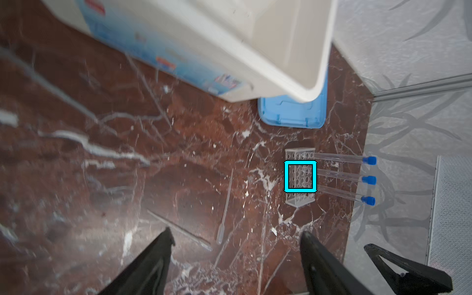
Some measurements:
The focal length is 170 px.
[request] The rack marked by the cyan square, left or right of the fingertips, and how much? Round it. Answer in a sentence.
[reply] The left-right offset of the rack marked by the cyan square with respect to the end effector is 17 centimetres to the right.
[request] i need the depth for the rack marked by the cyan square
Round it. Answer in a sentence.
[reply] In camera coordinates, the rack marked by the cyan square has a depth of 41 centimetres.
